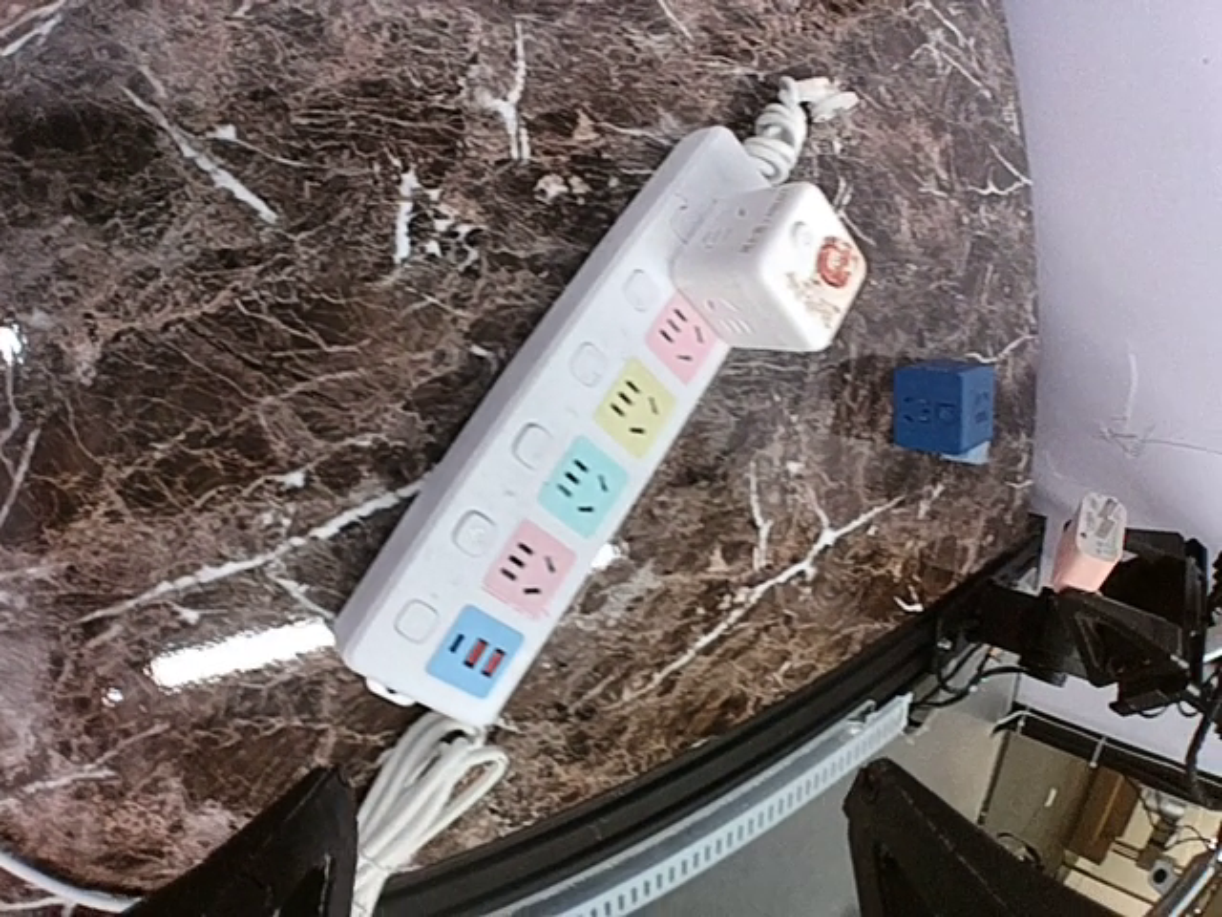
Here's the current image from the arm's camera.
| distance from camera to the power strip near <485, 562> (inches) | 10.2 |
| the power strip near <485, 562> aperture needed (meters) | 0.081 |
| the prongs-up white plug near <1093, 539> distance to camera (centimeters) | 26.2 |
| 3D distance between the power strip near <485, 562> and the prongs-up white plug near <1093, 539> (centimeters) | 29.4 |
